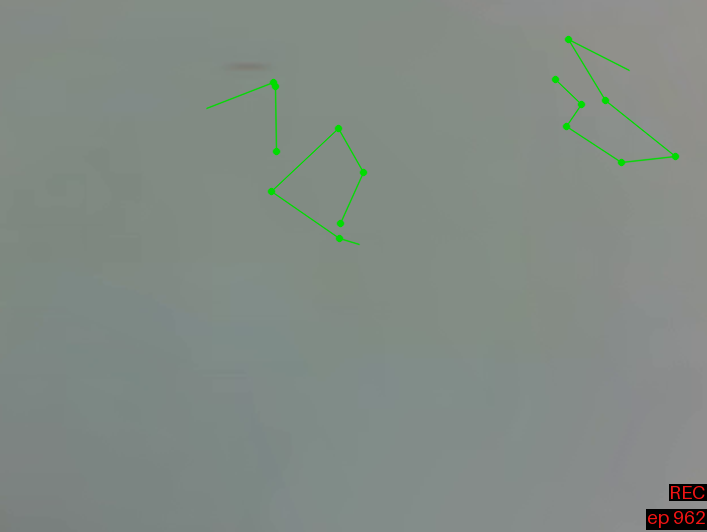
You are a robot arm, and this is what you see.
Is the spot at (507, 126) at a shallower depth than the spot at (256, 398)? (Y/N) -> N.
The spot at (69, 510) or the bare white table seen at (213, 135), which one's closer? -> The spot at (69, 510).
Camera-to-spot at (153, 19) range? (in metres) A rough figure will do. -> 0.47 metres.
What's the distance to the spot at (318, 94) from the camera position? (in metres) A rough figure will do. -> 0.46 metres.
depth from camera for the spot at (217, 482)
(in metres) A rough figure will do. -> 0.38 metres.
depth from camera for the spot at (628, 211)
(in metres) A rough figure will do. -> 0.45 metres.
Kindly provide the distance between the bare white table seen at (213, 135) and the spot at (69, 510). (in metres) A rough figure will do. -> 0.13 metres.
